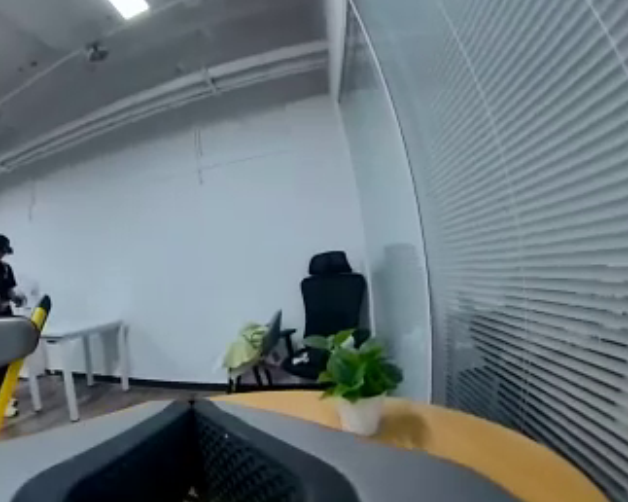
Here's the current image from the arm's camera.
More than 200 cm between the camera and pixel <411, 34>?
no
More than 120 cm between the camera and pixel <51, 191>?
yes
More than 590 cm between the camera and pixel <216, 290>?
no
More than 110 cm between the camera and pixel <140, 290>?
yes
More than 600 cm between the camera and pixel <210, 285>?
no
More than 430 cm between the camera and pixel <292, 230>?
no
